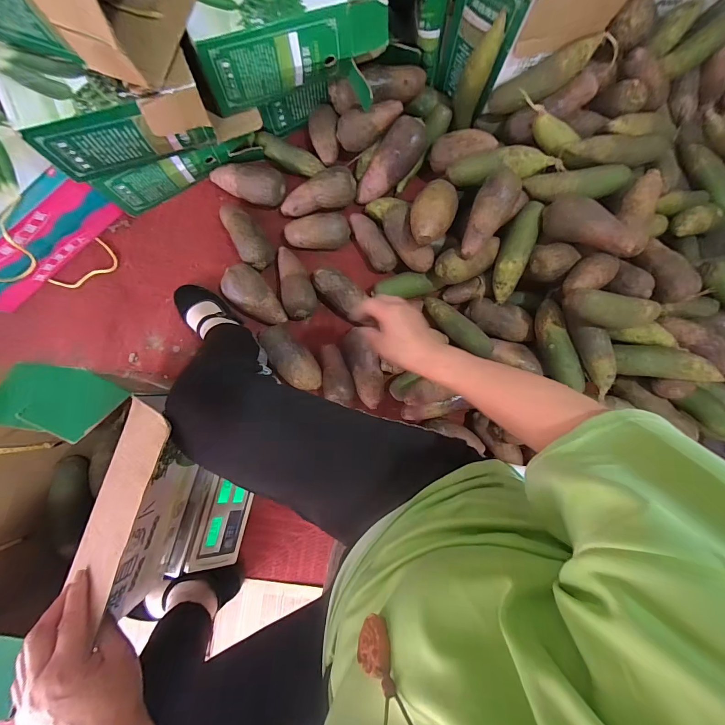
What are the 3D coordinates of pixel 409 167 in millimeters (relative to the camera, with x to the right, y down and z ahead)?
(102, -424, 732)

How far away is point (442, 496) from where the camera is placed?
37.1 centimetres

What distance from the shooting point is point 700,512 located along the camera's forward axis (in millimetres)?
174

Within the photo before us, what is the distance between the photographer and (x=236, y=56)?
55.4 centimetres

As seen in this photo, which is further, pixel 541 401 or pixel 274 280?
pixel 274 280

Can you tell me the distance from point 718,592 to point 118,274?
0.985m

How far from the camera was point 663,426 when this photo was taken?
0.807 ft

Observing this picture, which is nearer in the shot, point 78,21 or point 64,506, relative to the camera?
point 78,21

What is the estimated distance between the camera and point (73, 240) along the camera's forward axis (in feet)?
2.402

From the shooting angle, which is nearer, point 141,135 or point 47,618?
point 47,618

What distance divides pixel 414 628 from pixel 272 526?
582 mm

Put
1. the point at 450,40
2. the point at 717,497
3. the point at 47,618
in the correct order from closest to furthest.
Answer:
the point at 717,497, the point at 47,618, the point at 450,40

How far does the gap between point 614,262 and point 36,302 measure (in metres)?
1.193

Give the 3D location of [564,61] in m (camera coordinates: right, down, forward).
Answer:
(0.374, -0.559, 0.625)

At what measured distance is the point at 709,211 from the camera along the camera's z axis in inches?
27.57

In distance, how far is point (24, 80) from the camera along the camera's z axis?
502 millimetres

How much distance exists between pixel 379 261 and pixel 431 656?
2.168 ft

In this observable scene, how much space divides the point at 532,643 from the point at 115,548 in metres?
0.349

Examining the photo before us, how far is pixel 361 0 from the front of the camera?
0.557 meters

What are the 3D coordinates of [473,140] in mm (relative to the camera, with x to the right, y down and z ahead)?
(225, -451, 683)

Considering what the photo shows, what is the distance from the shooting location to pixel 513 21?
57.6cm

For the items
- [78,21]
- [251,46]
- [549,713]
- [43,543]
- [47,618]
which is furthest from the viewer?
[251,46]

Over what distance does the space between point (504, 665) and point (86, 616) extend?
357mm
